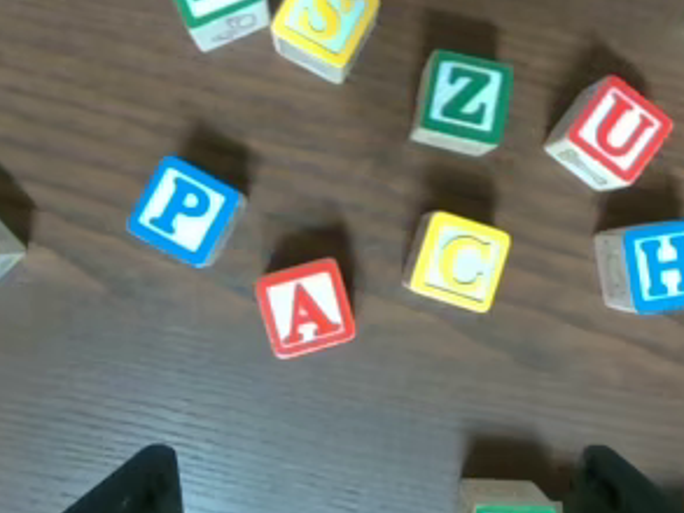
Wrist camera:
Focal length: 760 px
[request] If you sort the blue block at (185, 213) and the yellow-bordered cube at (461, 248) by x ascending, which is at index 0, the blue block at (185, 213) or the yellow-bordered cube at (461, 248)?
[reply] the blue block
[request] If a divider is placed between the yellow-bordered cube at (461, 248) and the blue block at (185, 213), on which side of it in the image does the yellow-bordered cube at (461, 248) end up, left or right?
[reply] right
